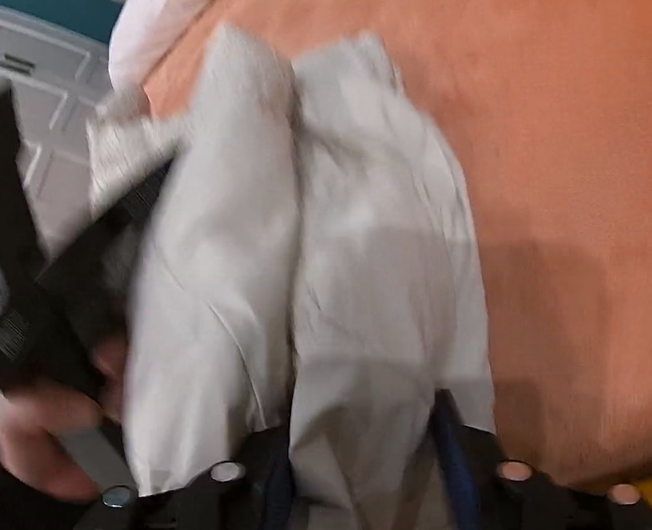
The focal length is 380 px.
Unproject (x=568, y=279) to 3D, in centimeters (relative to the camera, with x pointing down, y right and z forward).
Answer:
(0.4, 8.6, 11.6)

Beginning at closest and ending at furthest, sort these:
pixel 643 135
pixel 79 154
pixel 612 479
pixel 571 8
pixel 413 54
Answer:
pixel 612 479 < pixel 643 135 < pixel 571 8 < pixel 413 54 < pixel 79 154

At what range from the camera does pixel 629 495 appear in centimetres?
4.9

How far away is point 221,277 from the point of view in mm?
112

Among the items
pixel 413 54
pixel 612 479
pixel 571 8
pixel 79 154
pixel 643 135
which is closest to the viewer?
pixel 612 479

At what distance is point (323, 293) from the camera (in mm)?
115

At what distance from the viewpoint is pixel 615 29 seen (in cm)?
11.7

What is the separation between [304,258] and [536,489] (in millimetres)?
94

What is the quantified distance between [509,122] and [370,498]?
0.527 ft

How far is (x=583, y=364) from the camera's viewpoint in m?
0.104

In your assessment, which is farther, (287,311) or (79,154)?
(79,154)

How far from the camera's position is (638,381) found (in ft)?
0.292

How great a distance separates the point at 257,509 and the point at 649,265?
0.139m

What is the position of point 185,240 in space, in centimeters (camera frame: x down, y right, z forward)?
(-0.9, -4.6, 11.7)

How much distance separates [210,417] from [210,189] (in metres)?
0.072

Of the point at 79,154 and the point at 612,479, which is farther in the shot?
the point at 79,154

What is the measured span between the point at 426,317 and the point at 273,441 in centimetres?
6.0

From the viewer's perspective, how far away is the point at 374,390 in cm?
10.3

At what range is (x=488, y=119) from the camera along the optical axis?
157 millimetres

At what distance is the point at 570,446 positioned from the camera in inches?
3.85

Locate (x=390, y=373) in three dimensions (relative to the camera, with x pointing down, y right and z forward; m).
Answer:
(0.031, 0.018, 0.106)

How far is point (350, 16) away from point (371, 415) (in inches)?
12.00
